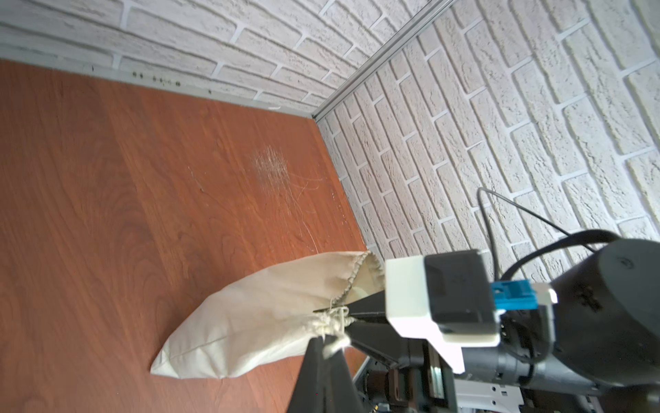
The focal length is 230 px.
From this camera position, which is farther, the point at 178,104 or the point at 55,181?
the point at 178,104

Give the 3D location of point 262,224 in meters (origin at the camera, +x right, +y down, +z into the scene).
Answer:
(-0.143, 0.024, 0.526)

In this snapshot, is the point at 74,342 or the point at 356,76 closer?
the point at 74,342

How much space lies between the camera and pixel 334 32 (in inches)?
22.41

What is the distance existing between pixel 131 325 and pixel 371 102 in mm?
783

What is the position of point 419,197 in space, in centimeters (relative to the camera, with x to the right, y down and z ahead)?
(29.6, -4.5, 72.2)

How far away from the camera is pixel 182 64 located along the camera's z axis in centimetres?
47.4

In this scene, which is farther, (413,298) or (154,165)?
(154,165)

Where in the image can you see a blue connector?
(510, 294)

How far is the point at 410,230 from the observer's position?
2.478 ft

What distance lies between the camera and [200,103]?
0.515 metres

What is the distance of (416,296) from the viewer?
0.345 feet

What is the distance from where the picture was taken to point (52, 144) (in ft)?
1.050

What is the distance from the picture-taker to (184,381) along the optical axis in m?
0.334

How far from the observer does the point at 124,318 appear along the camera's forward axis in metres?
0.312

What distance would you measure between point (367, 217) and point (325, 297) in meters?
0.643

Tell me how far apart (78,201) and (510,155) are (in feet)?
2.788

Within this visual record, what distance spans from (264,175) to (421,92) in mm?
503
